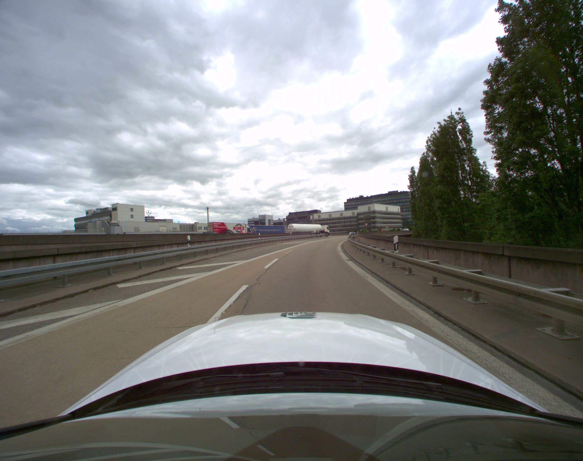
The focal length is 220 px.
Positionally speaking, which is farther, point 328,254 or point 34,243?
point 34,243

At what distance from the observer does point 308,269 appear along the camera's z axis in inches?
341

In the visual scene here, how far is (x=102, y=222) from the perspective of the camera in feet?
239

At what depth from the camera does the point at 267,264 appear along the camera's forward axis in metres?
10.0

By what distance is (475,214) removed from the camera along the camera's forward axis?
1806 cm

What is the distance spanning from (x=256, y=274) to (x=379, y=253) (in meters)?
4.89

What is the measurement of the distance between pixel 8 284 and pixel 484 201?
18272 millimetres

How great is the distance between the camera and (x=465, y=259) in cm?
579

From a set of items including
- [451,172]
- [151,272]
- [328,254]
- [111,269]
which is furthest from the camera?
[451,172]

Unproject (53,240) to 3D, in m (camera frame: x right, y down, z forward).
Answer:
(-24.94, 1.20, 22.49)

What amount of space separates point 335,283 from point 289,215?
73748mm

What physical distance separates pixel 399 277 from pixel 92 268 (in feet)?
29.4

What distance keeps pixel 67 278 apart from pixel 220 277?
4.66 m

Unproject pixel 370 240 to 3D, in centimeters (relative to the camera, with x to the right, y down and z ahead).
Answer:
(561, 87, 1634)

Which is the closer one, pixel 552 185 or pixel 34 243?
pixel 552 185

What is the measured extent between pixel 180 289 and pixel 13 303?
301cm

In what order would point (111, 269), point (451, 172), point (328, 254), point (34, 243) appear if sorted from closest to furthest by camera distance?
1. point (111, 269)
2. point (328, 254)
3. point (451, 172)
4. point (34, 243)

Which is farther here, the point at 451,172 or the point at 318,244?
the point at 318,244

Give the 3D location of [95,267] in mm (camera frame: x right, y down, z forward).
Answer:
(-5843, 1106, 6367)

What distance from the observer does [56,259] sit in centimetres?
655

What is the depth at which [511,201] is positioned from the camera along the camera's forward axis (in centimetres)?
1030

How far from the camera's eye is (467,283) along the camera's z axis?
3.95m

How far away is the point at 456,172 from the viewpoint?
19607 millimetres
